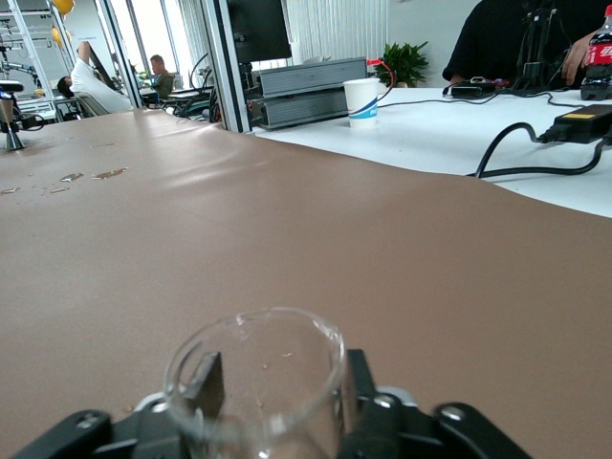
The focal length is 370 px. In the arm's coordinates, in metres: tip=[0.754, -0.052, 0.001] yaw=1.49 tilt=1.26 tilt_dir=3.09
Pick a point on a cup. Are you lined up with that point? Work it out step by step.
Cup: at (251, 384)
Where the gripper would land if it went straight down: (285, 376)
Offset right in the picture ≈ -0.016 m
Offset up in the picture ≈ -0.004 m
Picture right, in the arm's axes = (cos(yaw), sin(yaw)) = (cos(1.49), sin(1.49)) = (0.081, 0.997)
Picture up, in the arm's axes = (-sin(yaw), cos(yaw)) = (-0.997, 0.081)
Move = offset right × picture right + offset up × picture up = -0.016 × (0.081, 0.997) + (-0.004) × (-0.997, 0.081) = (0.003, -0.016) m
New position = tip + move = (0.754, -0.052) + (0.003, -0.016) = (0.757, -0.068) m
Distance to move = √(0.003² + (-0.016)²) = 0.016 m
Lined up (within 0.02 m)? 0.016 < 0.02, so yes
